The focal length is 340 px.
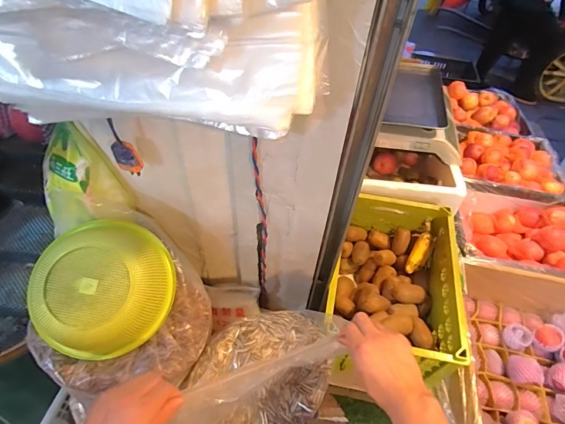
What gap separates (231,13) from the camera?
0.734 feet

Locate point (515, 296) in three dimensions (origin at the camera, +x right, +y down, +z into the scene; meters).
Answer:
(0.749, 0.271, 1.092)

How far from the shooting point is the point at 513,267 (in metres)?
1.03

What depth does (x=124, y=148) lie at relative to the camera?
1.613 feet

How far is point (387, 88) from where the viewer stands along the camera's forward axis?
1.314ft

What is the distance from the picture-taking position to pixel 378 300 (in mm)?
846

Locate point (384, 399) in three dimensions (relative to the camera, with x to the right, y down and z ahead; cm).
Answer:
(12.9, 23.7, 43.1)

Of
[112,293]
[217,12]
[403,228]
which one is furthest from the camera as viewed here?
[403,228]

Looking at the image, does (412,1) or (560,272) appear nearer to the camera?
(412,1)

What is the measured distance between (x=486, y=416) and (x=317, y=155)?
887 mm

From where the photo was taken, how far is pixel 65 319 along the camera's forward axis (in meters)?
0.48

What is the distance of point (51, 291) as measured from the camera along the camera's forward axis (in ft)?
1.58

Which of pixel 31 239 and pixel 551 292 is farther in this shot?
pixel 551 292

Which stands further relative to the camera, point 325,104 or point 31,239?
point 31,239

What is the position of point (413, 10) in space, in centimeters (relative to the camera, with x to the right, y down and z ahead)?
(12.8, -19.6, 33.2)

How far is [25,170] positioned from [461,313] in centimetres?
99.6

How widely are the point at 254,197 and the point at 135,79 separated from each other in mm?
288

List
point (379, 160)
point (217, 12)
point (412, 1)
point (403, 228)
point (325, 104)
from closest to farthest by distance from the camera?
point (217, 12), point (412, 1), point (325, 104), point (403, 228), point (379, 160)

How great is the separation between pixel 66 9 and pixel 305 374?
1.981ft

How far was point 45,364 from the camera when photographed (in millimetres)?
522

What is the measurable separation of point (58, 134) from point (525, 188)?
151.1 cm

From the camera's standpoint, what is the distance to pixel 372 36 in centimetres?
35.7

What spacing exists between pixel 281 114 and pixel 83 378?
0.50 meters
